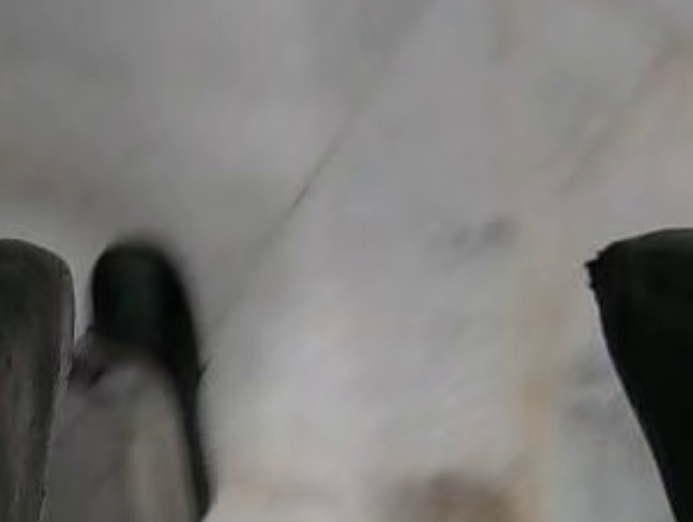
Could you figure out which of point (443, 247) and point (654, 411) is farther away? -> Point (443, 247).
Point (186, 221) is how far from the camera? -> ~62.3 cm.
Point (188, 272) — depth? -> ~62.8 cm.
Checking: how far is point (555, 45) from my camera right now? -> ~63.0 cm.
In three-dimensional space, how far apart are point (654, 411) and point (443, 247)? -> ~54.8 cm.
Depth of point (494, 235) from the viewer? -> ~64.7 cm.
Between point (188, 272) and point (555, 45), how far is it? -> ~28.5 cm.
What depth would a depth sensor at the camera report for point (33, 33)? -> ~59.0 cm.
